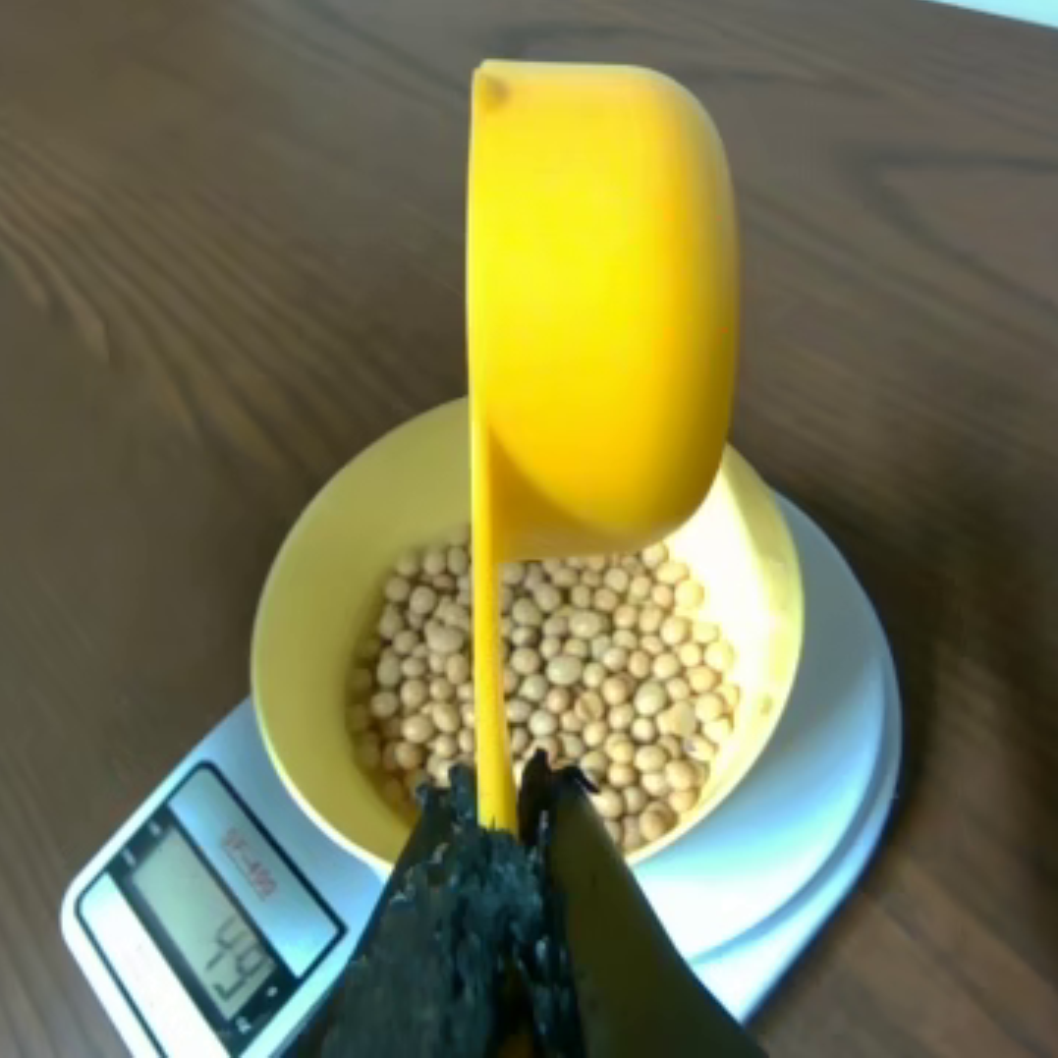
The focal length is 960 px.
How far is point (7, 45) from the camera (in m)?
0.611
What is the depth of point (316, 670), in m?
0.227
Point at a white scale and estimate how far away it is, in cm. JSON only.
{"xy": [222, 900], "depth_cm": 25.0}
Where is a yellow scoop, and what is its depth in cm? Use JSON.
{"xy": [599, 201], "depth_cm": 10.2}
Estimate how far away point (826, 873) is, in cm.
21.0
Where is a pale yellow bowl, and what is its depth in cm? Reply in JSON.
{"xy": [390, 502], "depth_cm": 24.2}
